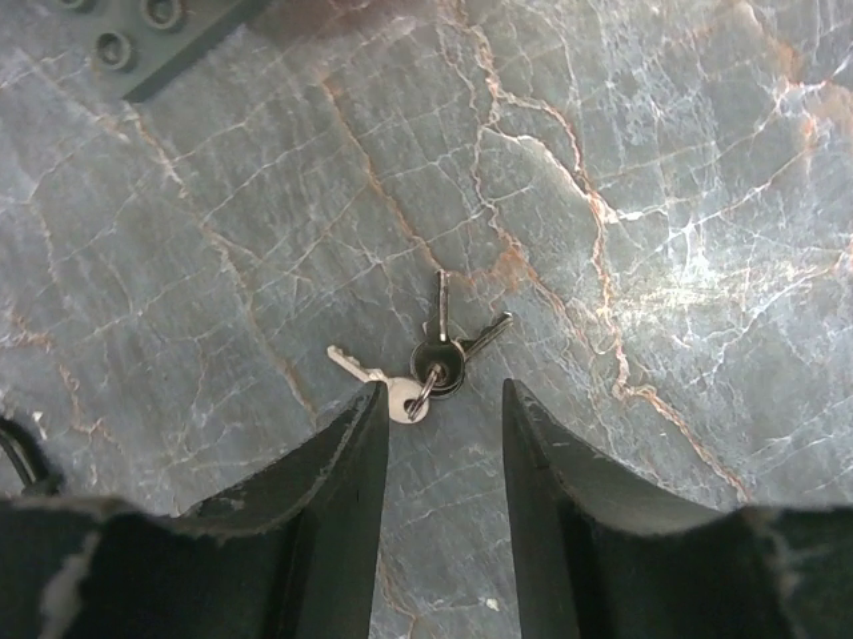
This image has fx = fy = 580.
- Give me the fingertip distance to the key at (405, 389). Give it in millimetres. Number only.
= 17
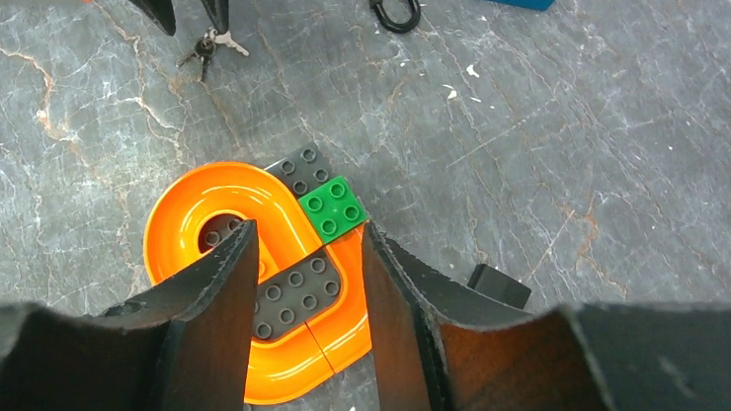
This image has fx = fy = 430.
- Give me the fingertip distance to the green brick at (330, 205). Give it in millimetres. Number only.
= 108
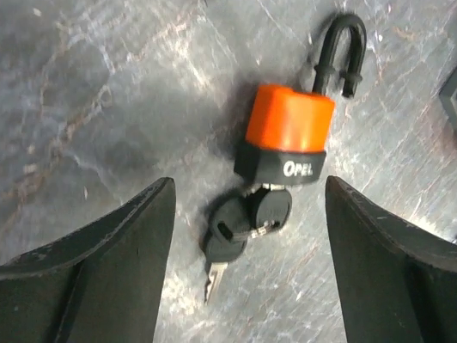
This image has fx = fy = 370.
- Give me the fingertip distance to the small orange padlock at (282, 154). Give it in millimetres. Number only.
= 21
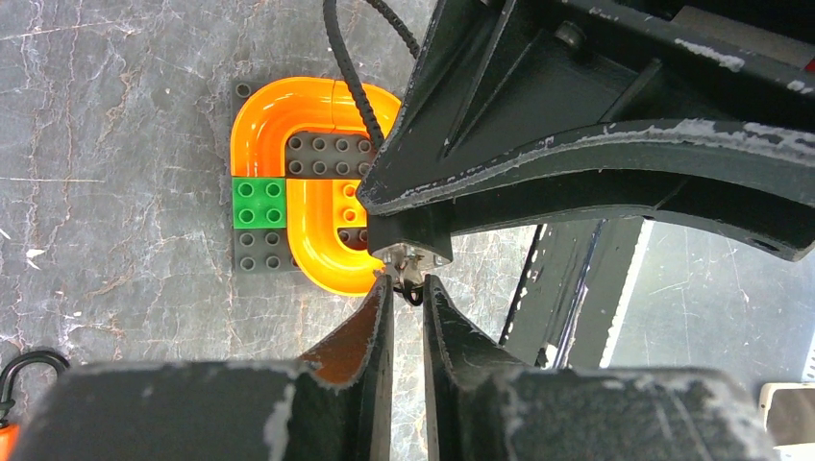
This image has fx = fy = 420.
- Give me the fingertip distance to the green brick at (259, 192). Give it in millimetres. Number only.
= 147
